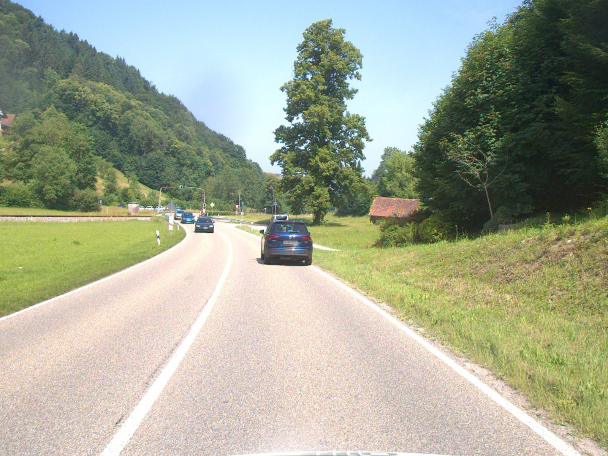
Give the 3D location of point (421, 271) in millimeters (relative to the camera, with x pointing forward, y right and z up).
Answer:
(15496, 2973, -1043)

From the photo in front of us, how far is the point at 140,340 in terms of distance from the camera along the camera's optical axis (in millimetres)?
8044

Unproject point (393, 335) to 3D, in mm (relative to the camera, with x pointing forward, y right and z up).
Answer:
(8555, 1244, -1431)

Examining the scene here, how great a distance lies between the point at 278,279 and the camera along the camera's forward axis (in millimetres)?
16929

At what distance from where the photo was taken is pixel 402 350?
7.64m

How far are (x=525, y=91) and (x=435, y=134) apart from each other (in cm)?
471

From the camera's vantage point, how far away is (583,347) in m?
6.95

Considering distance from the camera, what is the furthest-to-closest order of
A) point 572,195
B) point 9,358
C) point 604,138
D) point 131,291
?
1. point 572,195
2. point 604,138
3. point 131,291
4. point 9,358

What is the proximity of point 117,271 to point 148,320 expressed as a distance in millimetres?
9181

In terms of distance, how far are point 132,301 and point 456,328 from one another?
6246 millimetres

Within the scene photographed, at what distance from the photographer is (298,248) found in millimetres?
21884

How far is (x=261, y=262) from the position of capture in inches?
953

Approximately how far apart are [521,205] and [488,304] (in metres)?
17.3

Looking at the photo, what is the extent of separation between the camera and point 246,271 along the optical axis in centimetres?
1944

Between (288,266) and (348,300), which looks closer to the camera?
(348,300)

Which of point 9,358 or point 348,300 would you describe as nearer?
point 9,358

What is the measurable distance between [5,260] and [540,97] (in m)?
24.5

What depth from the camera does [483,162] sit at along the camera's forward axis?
26.3 metres

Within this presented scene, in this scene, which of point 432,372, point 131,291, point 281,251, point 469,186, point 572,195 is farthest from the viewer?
point 572,195

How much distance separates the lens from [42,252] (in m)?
34.1

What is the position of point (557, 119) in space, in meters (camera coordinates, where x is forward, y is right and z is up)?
(26.54, 11.08, 4.51)

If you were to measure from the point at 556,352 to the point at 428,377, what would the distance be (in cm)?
166

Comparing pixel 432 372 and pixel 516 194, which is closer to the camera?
pixel 432 372
